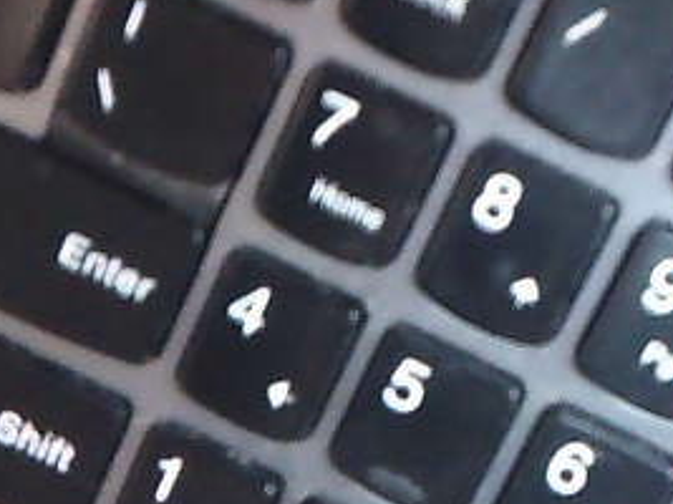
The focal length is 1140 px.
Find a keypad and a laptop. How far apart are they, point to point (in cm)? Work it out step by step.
Keypad: pixel (520, 230), depth ≈ 9.7 cm
Laptop: pixel (460, 79), depth ≈ 9.5 cm
Offset in the image plane ≈ 1.4 cm
Depth offset = 9.7 - 9.5 = 0.2 cm
Distance = √(offset in the image plane² + depth offset²) = √(1.4² + 0.2²) = 1.4 cm
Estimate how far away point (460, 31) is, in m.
0.094
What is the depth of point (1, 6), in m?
0.098
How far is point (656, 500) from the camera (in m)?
0.099
